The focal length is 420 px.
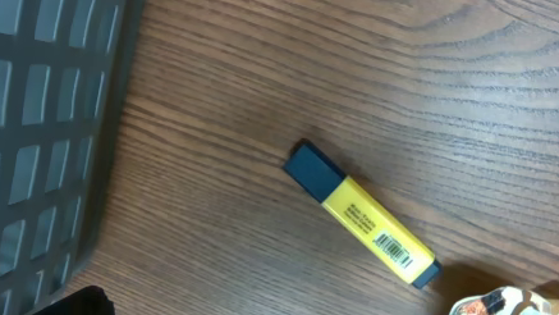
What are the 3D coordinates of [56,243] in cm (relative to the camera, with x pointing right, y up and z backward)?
(-12.0, -4.7, -24.1)

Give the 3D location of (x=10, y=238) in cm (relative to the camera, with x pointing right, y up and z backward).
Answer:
(-11.9, -3.6, -20.0)

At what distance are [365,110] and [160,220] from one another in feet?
0.516

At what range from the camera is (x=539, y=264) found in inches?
9.53

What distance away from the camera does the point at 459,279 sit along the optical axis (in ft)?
0.835

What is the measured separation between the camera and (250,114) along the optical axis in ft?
0.895

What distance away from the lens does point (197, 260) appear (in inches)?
11.55

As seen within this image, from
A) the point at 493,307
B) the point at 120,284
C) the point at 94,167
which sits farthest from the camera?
the point at 120,284

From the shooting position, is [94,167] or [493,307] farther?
[94,167]

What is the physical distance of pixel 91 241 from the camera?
295 millimetres

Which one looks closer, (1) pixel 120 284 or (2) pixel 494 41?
(2) pixel 494 41

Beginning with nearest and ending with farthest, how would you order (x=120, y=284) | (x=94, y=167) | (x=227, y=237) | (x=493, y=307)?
1. (x=493, y=307)
2. (x=94, y=167)
3. (x=227, y=237)
4. (x=120, y=284)

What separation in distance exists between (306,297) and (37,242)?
15.8cm

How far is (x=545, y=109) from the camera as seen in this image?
9.11 inches

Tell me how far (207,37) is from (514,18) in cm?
18.8

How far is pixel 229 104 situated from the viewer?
0.275 m

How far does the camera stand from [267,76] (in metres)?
0.267

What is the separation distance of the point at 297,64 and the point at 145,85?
4.02 inches

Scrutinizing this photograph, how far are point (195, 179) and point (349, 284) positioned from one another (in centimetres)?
12.5

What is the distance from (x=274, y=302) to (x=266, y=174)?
0.089 meters

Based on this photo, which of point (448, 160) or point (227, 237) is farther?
point (227, 237)

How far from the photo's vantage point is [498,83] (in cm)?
23.6

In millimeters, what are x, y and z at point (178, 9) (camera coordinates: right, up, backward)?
(-63, 94, -275)
